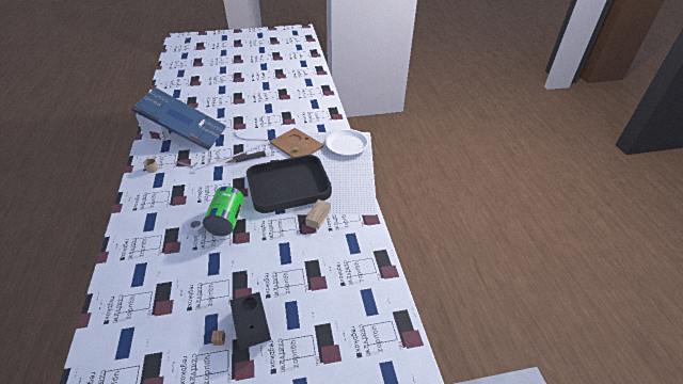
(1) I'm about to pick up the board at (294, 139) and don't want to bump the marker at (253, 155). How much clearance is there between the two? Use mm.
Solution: 33
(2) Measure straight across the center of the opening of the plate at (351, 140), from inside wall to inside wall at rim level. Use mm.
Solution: 124
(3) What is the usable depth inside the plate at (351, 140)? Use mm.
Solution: 13
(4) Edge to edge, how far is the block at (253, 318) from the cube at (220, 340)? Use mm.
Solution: 22
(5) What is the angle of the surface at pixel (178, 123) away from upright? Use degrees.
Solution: 62
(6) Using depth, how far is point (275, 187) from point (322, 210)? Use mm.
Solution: 177
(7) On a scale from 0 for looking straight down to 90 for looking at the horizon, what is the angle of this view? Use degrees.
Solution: 47
